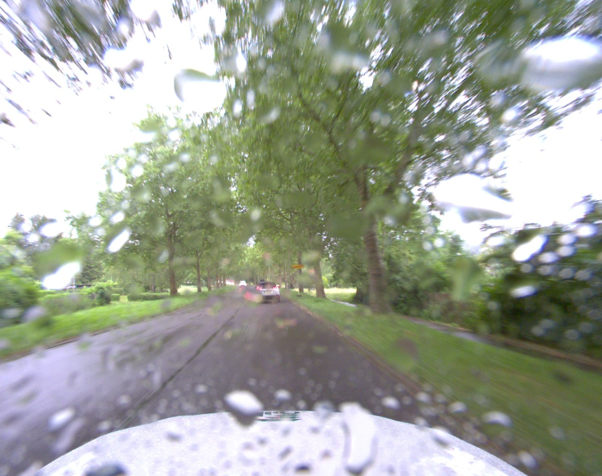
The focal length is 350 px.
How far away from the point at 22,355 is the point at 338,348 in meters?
6.96

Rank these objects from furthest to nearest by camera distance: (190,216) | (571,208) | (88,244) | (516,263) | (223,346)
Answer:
1. (190,216)
2. (88,244)
3. (516,263)
4. (571,208)
5. (223,346)

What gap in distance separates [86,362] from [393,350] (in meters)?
6.02

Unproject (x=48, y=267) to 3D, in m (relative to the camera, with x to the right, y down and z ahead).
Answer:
(-55.30, 6.20, 69.77)

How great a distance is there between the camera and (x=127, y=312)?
14.6 m

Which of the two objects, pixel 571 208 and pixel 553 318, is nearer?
pixel 571 208

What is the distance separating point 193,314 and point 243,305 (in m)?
6.42

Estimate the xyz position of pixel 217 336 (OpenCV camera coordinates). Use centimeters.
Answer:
(-239, 274, 931)

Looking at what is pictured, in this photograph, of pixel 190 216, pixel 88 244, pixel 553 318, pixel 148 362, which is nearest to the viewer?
pixel 148 362

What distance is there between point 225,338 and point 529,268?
11.5 m

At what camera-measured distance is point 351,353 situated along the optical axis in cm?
707

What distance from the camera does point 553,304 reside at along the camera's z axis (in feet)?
46.4

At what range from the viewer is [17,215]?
68894mm

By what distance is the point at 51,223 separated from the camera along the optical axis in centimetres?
7287

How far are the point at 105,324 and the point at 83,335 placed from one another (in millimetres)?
1701

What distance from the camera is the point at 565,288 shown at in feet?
39.9

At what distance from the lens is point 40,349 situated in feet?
24.2

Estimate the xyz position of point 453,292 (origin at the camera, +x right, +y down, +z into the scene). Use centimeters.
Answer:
(897, 333, 2143)

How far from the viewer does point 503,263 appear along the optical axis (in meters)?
14.8

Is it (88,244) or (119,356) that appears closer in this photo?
(119,356)

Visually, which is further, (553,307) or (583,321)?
(553,307)

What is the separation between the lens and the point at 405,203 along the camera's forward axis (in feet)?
63.1

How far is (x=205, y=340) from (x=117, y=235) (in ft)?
65.0
